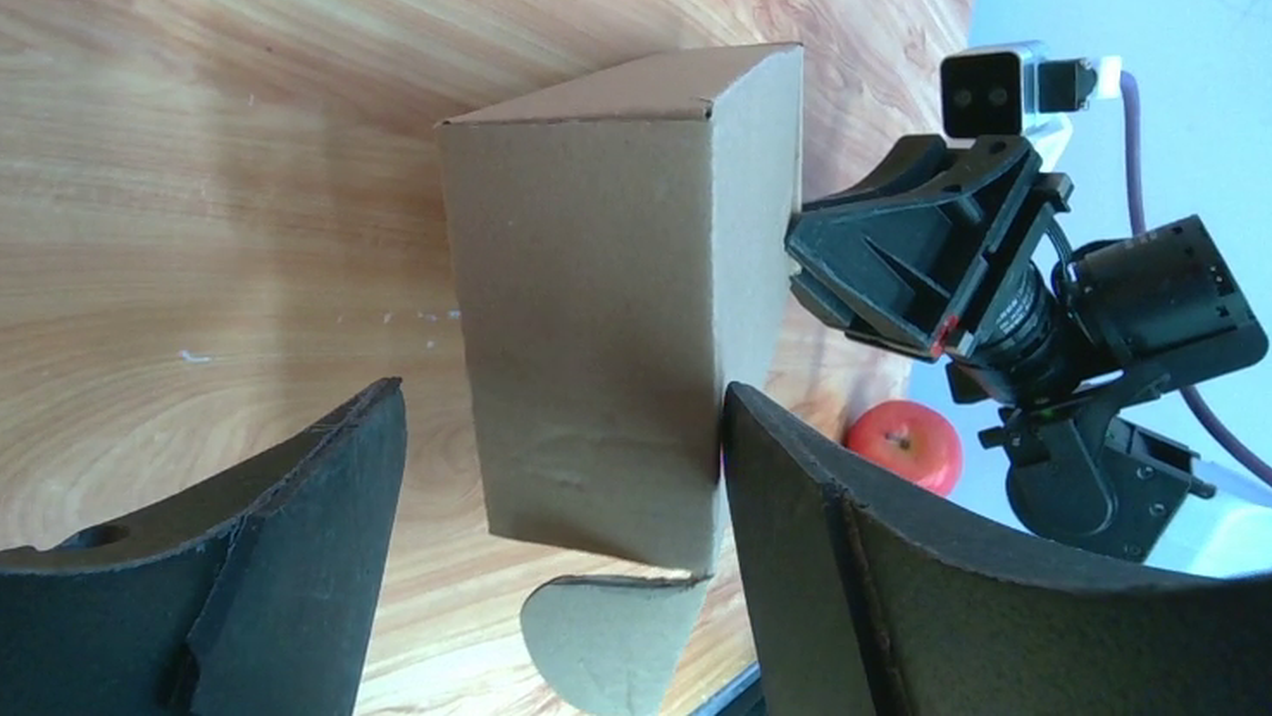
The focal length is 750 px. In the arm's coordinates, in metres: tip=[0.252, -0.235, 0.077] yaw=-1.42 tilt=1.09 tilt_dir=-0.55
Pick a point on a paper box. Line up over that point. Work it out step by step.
Paper box: at (600, 302)
Where the gripper would land: (561, 396)
Gap right in the picture: about -0.010 m, ignoring height (the point only appears right of the landing spot because of the viewpoint)
Gap up in the picture: about 0.022 m
Picture right, in the arm's axes = (cos(yaw), sin(yaw)) = (cos(-1.42), sin(-1.42)) = (0.150, -0.989)
Picture up, in the arm's axes = (-sin(yaw), cos(yaw)) = (0.989, 0.150)
Move = gap right * picture right + gap up * picture up = -0.010 * (0.150, -0.989) + 0.022 * (0.989, 0.150) = (0.020, 0.013) m
New position = tip + move = (0.252, -0.235) + (0.020, 0.013) = (0.272, -0.222) m
Length of the move = sqrt(0.020^2 + 0.013^2) = 0.024 m
Lined up to begin with (within 0.02 m)? 0.024 >= 0.02, so no
